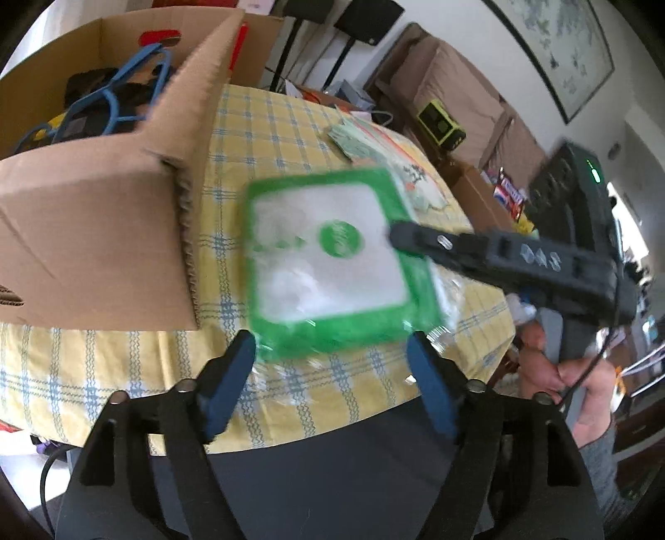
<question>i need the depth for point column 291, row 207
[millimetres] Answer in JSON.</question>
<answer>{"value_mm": 179}</answer>
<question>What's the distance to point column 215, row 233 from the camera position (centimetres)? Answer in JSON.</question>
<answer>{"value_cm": 16.0}</answer>
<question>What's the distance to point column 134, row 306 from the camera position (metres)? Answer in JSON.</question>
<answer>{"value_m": 0.080}</answer>
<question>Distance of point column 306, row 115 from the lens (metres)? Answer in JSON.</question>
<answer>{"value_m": 0.308}</answer>
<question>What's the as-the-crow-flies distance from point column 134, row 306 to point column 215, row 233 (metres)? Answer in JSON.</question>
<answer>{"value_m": 0.089}</answer>
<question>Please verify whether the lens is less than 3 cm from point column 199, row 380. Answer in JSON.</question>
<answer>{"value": false}</answer>
